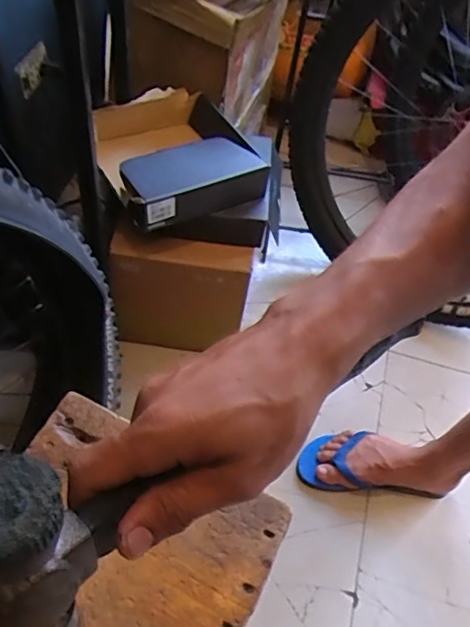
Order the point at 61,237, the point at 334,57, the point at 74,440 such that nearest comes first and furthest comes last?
1. the point at 74,440
2. the point at 61,237
3. the point at 334,57

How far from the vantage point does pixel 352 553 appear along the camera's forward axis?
882mm

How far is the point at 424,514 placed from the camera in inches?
36.67

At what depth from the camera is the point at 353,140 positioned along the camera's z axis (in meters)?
1.595

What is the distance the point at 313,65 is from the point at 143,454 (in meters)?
1.028

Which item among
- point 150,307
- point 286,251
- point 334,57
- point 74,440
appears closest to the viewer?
point 74,440

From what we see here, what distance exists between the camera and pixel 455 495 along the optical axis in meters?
0.954

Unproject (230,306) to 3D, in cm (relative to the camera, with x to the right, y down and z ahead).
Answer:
(-0.8, -1.2, 96.5)

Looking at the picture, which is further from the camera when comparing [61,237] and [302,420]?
[61,237]

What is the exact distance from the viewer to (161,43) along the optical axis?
977 millimetres

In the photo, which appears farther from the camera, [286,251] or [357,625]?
[286,251]

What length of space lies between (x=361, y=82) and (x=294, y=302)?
4.380 ft

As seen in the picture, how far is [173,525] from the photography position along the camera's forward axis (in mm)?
249

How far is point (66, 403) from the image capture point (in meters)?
0.539

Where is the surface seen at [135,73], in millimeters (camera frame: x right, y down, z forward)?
(-181, -431, 993)

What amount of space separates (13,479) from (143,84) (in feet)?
3.146

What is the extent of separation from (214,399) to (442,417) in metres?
0.951

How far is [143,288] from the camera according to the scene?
0.940m

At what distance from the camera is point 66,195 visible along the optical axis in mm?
1370

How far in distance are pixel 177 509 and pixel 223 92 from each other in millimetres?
958

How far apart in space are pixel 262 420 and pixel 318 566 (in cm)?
71.6

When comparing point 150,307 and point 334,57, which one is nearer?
point 150,307

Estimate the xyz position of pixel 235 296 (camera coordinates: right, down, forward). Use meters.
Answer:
(0.000, -0.029, 0.949)
